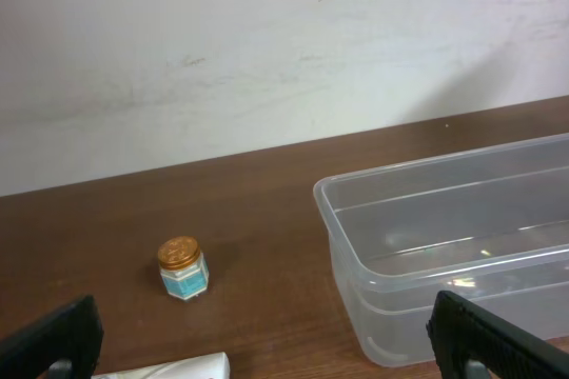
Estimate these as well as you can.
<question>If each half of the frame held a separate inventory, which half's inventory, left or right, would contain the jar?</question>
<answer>left</answer>
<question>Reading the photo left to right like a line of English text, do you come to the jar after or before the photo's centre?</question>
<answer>before</answer>
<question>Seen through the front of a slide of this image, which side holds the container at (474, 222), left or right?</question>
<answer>right</answer>
